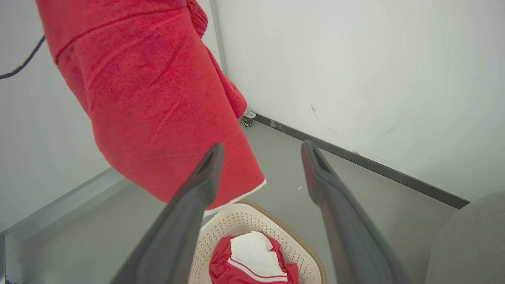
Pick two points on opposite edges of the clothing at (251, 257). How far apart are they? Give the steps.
Actual span ≈ 18.9 cm
Edges: (211, 257), (283, 257)
Span in the image = 283 - 211 = 72 px
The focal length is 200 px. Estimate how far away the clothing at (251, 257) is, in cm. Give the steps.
Distance = focal length × actual span / span in the image = 200 × 18.9 / 72 = 52.5 cm
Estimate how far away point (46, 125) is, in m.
0.60
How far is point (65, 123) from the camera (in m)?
0.63
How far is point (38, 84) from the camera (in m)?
0.54
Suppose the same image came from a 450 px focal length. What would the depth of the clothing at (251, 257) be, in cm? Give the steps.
Distance = focal length × actual span / span in the image = 450 × 18.9 / 72 = 118.1 cm
